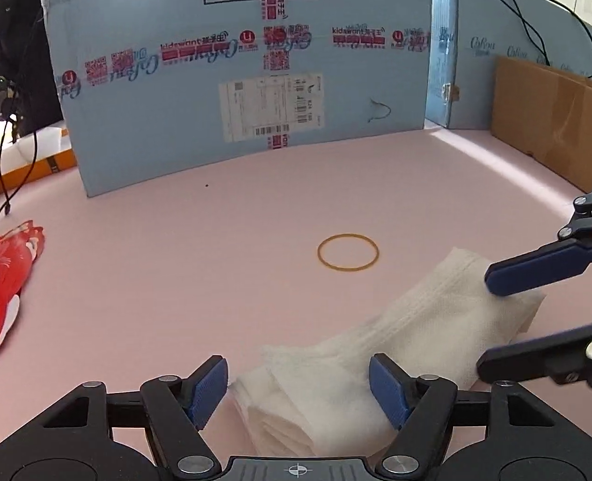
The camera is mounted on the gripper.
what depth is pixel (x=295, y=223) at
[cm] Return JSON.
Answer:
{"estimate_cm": 28.6}
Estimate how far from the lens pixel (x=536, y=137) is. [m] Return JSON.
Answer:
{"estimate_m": 0.408}
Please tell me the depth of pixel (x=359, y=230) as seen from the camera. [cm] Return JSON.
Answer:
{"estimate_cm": 27.5}
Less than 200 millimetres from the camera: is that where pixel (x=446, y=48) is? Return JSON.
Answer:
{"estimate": false}
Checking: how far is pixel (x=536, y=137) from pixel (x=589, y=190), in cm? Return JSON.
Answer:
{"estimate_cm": 11.4}
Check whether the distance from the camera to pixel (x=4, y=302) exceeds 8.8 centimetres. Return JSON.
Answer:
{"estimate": true}
